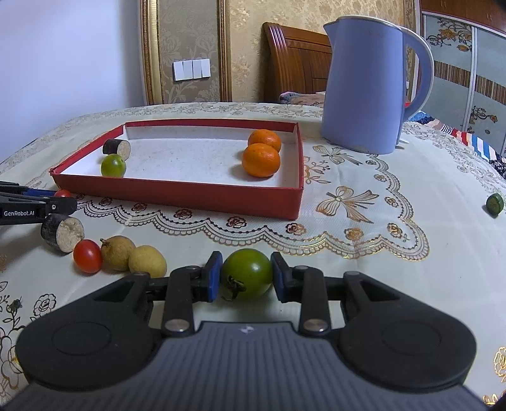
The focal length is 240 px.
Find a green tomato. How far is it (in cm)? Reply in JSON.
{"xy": [246, 271], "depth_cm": 12.1}
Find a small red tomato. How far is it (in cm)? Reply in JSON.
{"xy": [87, 253], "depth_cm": 15.1}
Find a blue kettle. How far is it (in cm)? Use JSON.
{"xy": [366, 113], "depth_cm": 32.5}
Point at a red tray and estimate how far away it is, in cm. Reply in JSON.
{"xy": [185, 163], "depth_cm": 30.9}
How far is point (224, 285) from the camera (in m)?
0.128
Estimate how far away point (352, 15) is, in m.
0.259
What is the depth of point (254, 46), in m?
1.075
